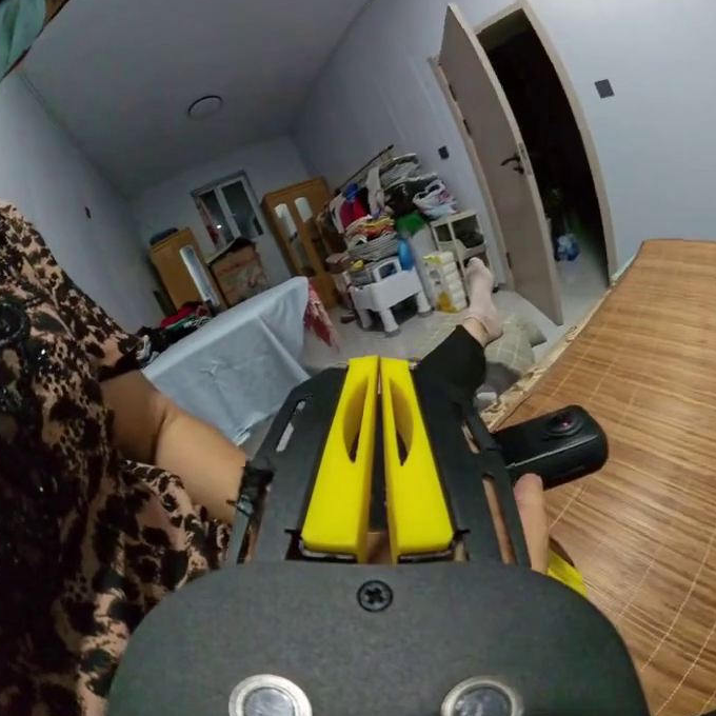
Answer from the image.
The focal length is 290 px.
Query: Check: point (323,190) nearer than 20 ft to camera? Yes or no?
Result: yes
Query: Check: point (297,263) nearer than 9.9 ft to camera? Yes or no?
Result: no
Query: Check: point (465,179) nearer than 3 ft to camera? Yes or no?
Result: no
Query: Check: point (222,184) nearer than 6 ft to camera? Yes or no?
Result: no
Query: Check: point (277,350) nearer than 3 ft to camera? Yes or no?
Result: no
